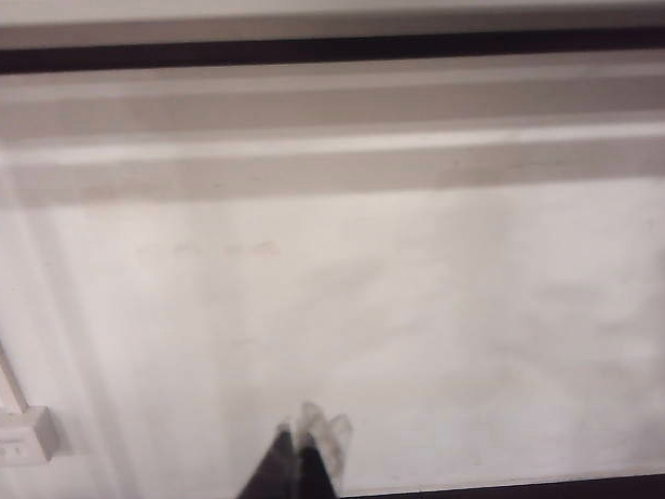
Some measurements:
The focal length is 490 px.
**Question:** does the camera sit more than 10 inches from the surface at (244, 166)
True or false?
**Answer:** true

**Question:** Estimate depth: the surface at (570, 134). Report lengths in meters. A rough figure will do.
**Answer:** 0.54

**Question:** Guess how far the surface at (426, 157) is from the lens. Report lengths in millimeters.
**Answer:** 538

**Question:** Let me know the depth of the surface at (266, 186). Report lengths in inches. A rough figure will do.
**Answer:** 21

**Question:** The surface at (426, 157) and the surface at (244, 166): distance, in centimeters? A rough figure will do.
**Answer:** 20

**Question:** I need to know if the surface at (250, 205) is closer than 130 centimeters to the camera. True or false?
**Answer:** true

